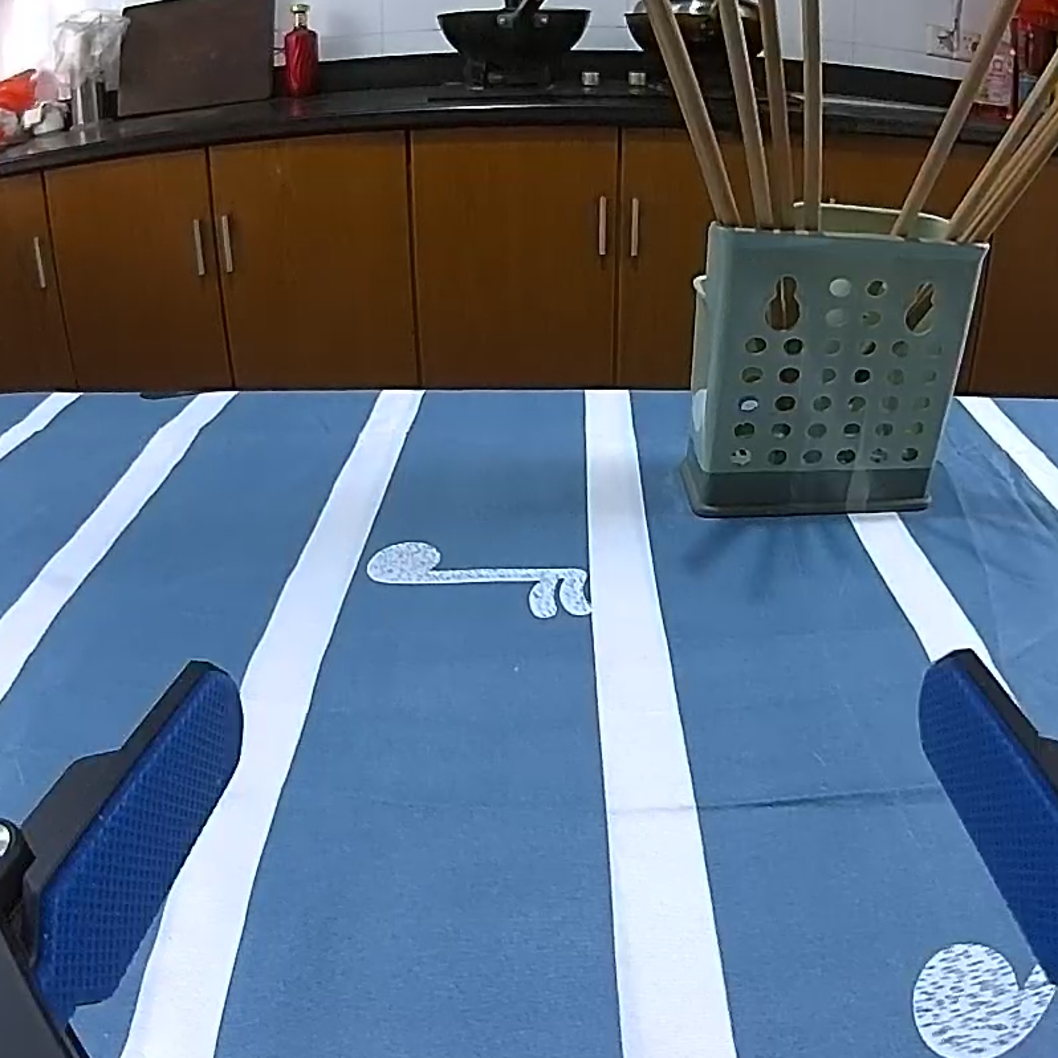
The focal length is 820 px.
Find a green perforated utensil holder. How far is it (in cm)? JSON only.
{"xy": [831, 337], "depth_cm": 35.4}
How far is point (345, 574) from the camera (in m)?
0.34
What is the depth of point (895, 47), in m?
1.85
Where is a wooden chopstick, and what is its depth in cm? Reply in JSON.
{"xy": [676, 78], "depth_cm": 28.9}
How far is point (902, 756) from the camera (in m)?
0.25
